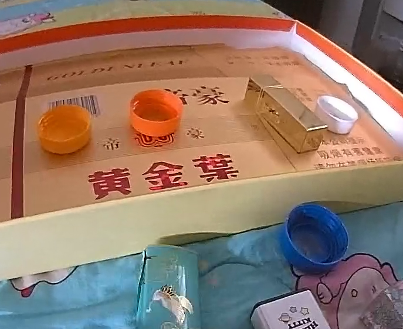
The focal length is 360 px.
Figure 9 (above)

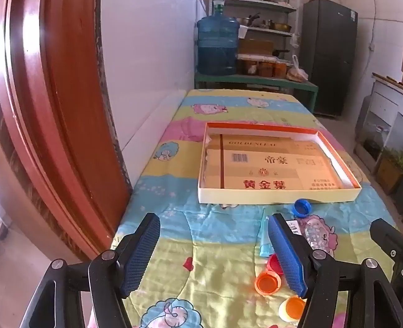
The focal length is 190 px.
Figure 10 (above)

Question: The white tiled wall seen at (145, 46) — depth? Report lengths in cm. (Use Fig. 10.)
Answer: I'd say 31.3 cm.

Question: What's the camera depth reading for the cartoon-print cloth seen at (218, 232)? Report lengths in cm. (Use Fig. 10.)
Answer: About 25.3 cm.

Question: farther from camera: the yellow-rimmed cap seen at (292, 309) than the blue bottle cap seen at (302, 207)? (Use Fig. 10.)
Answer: no

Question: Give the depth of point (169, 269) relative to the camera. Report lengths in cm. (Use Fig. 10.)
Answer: 20.9 cm.

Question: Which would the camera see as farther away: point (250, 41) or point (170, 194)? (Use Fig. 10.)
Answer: That's point (250, 41).

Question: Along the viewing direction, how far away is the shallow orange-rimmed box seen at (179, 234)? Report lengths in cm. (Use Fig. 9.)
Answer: Roughly 14.6 cm from the viewpoint.

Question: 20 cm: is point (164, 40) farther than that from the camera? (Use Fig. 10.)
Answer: yes

